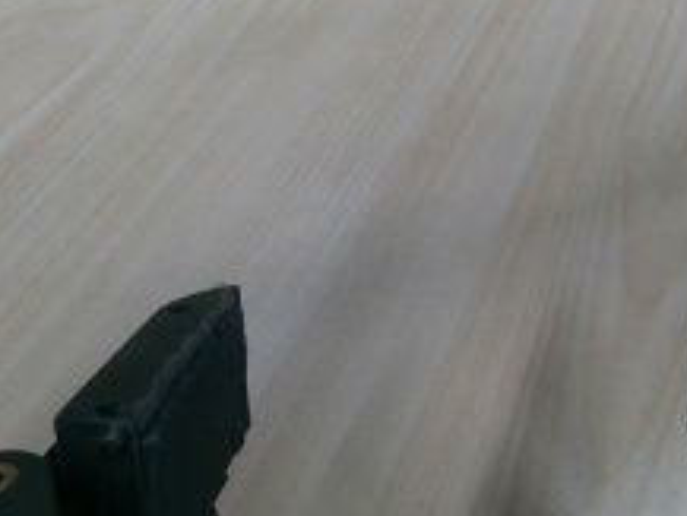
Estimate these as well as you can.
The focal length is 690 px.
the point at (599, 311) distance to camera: 15.3 cm
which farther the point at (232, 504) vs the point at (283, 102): the point at (283, 102)
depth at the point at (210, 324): 8.8 cm
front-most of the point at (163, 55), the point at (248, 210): the point at (248, 210)
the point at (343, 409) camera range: 13.9 cm
